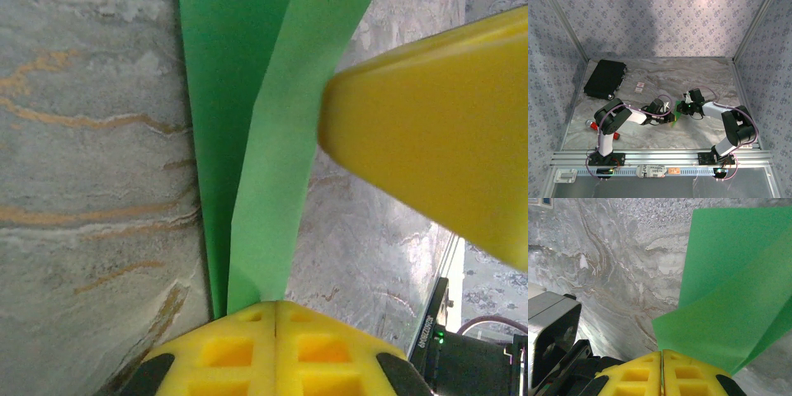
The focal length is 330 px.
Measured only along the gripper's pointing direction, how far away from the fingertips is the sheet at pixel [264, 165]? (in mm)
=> approx. 11 mm
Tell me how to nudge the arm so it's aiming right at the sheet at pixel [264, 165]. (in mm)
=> 2 mm to the left, 43 mm up
